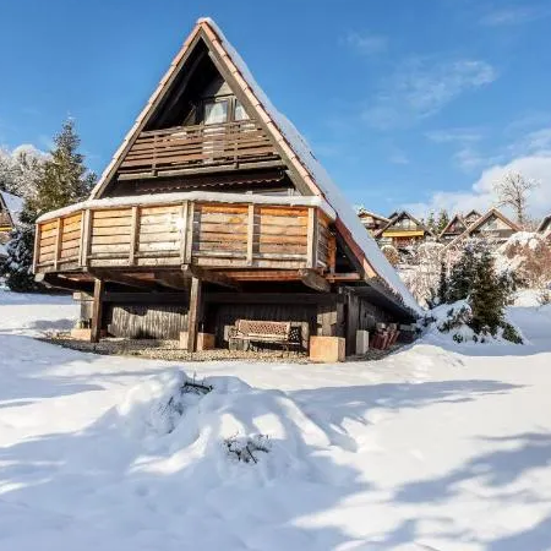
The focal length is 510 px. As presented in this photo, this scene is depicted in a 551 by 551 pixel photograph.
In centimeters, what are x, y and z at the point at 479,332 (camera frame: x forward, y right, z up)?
(1996, 799, -223)

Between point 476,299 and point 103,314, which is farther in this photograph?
point 476,299

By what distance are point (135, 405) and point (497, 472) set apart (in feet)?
11.5

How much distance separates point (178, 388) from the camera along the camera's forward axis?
5.38 metres

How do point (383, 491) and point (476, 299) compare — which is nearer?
point (383, 491)

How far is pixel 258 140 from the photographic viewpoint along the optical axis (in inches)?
516

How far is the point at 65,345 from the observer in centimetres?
1152

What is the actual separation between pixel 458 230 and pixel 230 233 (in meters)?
49.8

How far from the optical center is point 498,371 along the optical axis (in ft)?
36.0

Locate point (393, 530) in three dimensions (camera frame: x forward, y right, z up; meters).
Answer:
(3.39, 0.81, -1.74)

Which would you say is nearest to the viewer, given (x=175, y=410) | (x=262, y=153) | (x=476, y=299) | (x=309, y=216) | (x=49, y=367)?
(x=175, y=410)

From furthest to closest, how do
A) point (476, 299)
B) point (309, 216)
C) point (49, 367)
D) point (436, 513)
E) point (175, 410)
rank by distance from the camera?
point (476, 299) > point (309, 216) > point (49, 367) > point (175, 410) > point (436, 513)

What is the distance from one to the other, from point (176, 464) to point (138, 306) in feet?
36.7

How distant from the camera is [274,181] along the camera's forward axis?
1339 cm

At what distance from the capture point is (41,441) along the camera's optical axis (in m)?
4.75

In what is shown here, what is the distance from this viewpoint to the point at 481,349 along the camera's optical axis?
17315 millimetres

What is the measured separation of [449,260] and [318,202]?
70.9 feet

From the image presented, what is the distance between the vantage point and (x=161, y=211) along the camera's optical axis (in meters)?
11.4

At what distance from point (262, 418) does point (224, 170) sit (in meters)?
9.62

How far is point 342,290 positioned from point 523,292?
103 feet

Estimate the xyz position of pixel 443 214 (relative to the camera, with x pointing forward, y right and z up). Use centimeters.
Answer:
(5968, 1942, 695)

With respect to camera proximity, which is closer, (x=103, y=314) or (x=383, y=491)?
(x=383, y=491)

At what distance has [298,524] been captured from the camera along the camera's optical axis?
11.3ft
